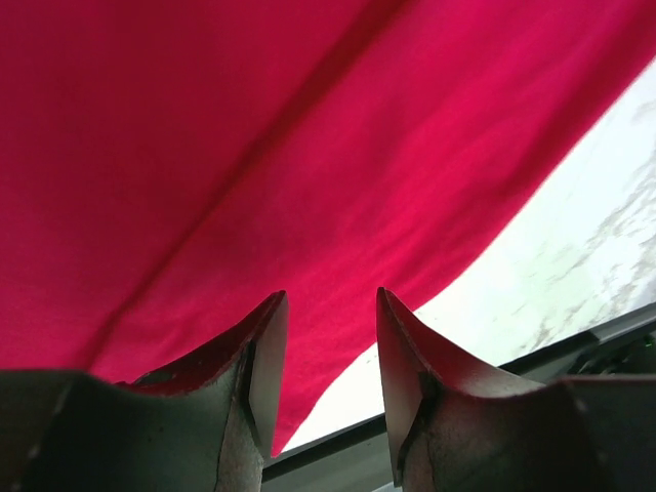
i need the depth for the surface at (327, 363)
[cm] 22.5 cm.
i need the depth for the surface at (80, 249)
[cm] 12.2 cm.
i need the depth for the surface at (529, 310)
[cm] 30.2 cm.
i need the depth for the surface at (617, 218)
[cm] 27.1 cm.
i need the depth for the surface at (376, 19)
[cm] 12.0 cm.
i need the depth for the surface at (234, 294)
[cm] 16.5 cm.
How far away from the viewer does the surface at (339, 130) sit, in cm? 13.8 cm.
